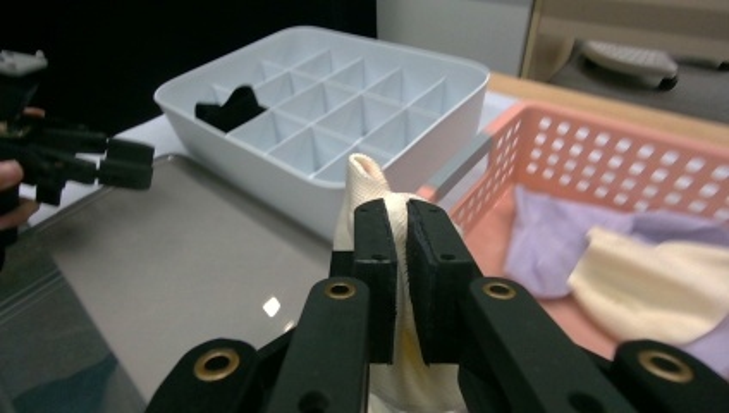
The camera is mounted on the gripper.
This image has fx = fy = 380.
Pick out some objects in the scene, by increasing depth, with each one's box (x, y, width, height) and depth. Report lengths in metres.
- purple cloth: [504, 186, 225, 112], 0.289 m
- pink plastic basket: [420, 102, 309, 256], 0.313 m
- black cloth: [194, 84, 72, 49], 0.388 m
- white compartment organizer box: [155, 28, 333, 211], 0.453 m

